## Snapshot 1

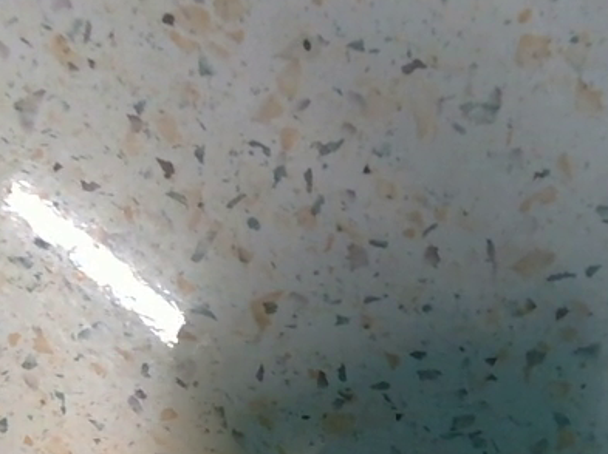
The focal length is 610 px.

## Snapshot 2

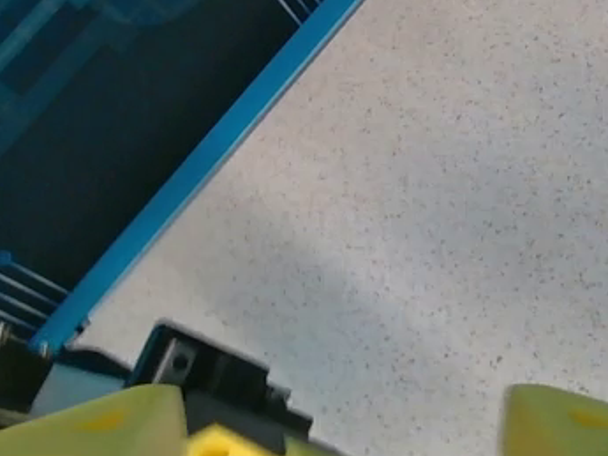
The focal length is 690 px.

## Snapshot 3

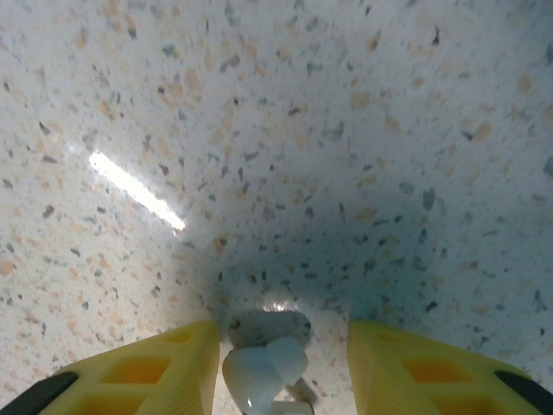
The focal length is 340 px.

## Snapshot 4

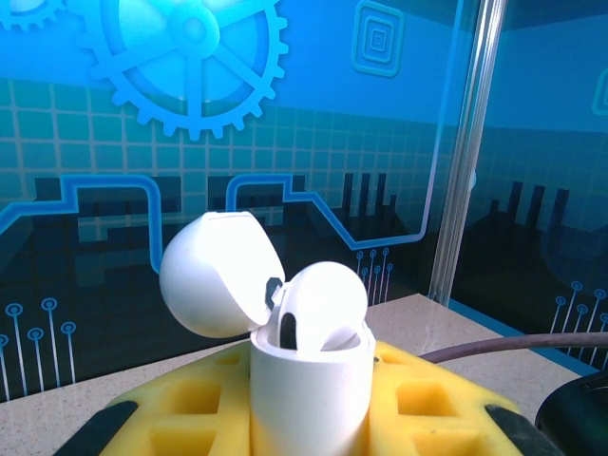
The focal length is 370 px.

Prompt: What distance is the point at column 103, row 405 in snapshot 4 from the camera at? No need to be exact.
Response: 48 cm

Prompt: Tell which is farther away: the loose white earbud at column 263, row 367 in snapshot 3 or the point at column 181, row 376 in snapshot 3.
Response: The loose white earbud at column 263, row 367 in snapshot 3

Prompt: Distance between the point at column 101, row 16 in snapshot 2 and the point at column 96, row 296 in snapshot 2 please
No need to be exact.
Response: 31 cm

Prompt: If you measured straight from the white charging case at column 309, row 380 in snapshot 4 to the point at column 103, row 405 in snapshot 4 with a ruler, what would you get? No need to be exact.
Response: 55 cm

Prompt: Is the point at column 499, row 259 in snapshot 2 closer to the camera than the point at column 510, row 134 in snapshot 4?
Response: Yes

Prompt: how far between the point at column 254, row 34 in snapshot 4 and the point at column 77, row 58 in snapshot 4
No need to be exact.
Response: 24 cm

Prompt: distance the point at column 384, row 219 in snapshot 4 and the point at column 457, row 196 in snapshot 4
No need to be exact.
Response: 21 cm

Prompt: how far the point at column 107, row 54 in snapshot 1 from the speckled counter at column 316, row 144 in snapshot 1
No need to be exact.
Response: 3 cm

